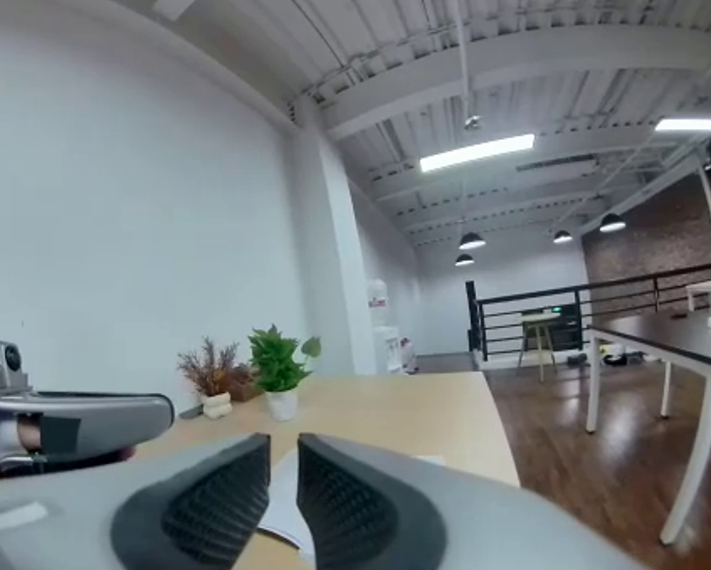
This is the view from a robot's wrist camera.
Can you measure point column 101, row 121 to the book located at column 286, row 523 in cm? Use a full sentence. As the crow flies, point column 101, row 121 to the book located at column 286, row 523 is 136.1 centimetres.
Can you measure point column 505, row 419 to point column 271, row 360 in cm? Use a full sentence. As the crow flies, point column 505, row 419 to point column 271, row 360 is 218.5 centimetres.
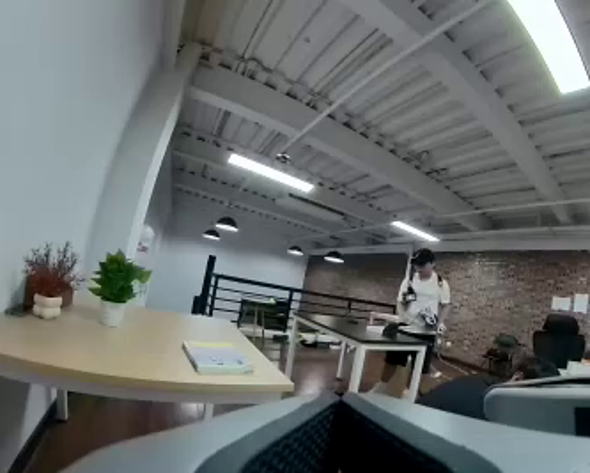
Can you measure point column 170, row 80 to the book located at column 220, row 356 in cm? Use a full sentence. As the crow flies, point column 170, row 80 to the book located at column 220, row 356 is 229.8 centimetres.
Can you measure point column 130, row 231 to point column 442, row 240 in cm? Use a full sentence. As the crow flies, point column 130, row 231 to point column 442, row 240 is 545.1 centimetres.
